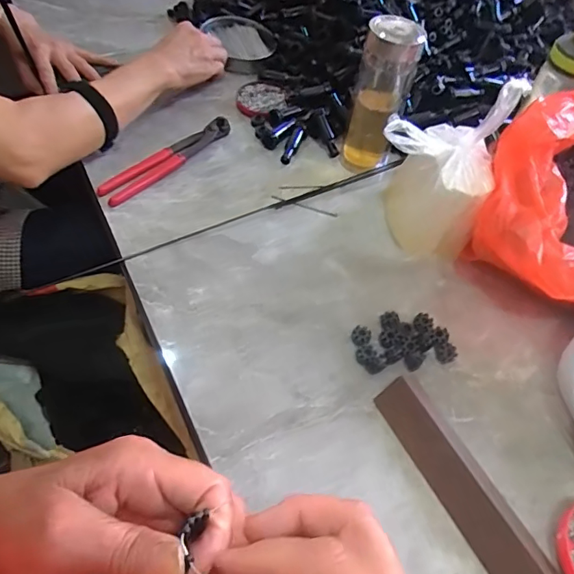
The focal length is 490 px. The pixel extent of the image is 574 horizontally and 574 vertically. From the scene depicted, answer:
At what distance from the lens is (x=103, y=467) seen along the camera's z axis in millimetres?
228

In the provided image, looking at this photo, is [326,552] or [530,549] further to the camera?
[530,549]

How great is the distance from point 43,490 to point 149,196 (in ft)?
1.409

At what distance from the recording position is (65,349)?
0.740m

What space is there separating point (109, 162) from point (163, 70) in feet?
0.465

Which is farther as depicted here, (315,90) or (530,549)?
(315,90)

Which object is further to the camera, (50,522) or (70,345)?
(70,345)

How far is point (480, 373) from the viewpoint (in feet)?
1.603

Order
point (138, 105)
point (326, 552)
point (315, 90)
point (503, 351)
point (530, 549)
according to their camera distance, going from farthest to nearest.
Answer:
point (315, 90) > point (138, 105) > point (503, 351) > point (530, 549) > point (326, 552)

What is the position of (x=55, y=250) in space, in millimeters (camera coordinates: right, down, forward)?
(-328, -51, 698)

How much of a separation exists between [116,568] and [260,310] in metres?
0.315

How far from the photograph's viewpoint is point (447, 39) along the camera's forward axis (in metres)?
0.779

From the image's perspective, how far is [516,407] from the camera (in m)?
0.468

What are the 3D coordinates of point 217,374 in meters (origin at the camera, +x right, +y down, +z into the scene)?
(-0.064, 0.082, 0.457)

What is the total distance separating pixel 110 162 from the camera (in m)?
0.616

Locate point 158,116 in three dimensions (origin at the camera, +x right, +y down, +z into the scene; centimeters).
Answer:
(-17.5, -23.3, 67.4)

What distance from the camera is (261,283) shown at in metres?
0.531

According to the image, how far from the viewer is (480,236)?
52.0cm

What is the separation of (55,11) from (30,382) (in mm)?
631

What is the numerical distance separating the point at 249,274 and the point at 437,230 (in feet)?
0.713

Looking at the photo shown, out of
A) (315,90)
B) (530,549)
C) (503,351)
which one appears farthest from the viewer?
(315,90)

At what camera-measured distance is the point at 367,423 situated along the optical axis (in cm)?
44.3

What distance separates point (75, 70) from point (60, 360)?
1.400 feet
